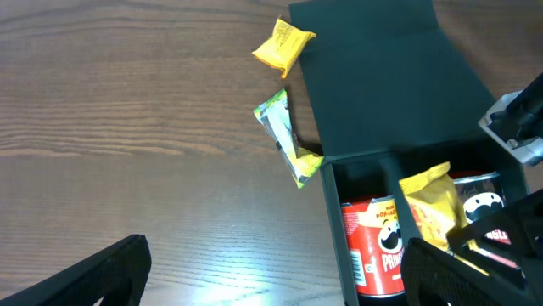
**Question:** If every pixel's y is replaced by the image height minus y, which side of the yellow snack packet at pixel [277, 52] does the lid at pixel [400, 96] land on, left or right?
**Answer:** right

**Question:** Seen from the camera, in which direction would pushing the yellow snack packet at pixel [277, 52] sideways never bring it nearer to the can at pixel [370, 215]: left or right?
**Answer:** left

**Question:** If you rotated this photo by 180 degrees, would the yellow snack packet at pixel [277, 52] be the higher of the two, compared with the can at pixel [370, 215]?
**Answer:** no

